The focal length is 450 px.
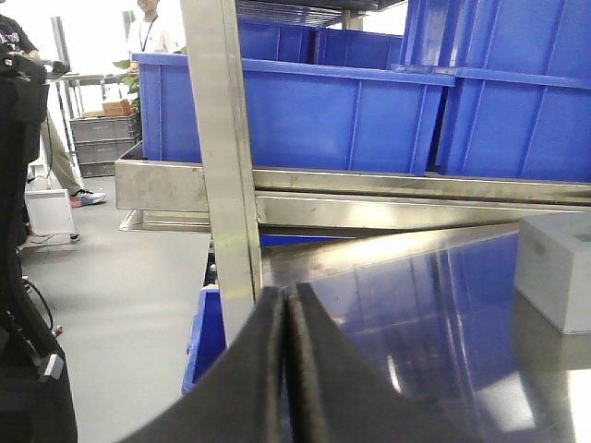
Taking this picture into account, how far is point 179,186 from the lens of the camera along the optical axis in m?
0.642

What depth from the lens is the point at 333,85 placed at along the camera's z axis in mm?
670

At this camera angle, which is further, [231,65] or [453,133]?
[453,133]

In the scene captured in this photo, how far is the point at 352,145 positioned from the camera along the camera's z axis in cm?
70.1

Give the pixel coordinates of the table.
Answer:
(416,305)

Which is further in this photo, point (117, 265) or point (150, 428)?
point (117, 265)

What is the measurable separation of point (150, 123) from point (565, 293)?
561mm

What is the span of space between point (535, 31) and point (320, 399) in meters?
0.755

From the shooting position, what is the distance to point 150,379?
162.3cm

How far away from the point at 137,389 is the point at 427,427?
5.646ft

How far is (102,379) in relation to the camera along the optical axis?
5.364ft

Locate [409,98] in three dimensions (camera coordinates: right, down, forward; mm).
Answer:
(184, -155, 685)

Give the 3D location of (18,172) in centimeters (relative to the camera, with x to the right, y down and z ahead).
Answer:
(-39.7, -4.4, 68.2)

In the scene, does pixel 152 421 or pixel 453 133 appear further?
pixel 453 133

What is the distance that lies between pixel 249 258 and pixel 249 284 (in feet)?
0.128

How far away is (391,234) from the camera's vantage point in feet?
2.108

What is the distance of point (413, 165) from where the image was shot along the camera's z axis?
0.720 m

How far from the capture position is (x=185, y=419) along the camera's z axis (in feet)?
0.206

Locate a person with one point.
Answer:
(152,28)
